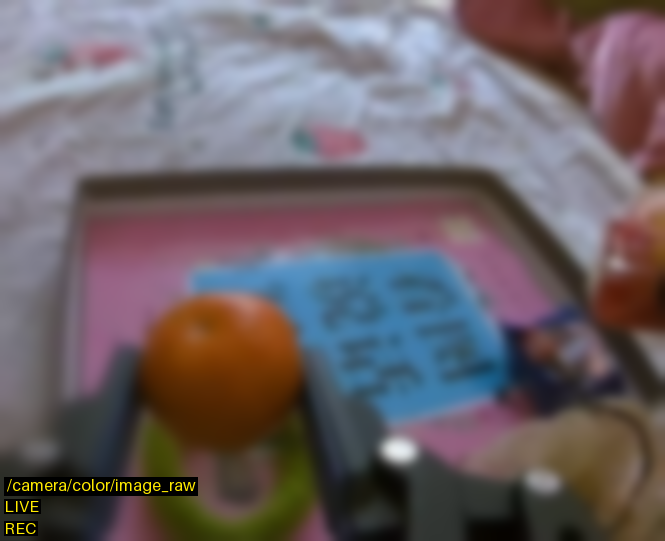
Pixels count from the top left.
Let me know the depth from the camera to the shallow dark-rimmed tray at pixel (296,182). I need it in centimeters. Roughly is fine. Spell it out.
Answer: Thirty-two centimetres.
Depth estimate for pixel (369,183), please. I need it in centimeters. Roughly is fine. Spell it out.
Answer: Thirty-four centimetres.
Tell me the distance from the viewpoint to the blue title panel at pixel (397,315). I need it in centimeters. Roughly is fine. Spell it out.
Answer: Twenty-seven centimetres.
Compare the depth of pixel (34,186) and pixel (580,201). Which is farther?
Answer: Pixel (580,201).
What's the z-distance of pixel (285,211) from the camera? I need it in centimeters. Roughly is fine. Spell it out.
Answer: Thirty-two centimetres.
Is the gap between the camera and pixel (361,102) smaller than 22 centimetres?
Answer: No.
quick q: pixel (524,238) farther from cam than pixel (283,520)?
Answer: Yes.
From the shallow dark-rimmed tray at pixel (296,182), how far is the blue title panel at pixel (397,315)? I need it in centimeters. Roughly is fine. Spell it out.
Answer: Eleven centimetres.
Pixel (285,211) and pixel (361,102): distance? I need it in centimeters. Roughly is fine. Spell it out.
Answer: Twenty-three centimetres.
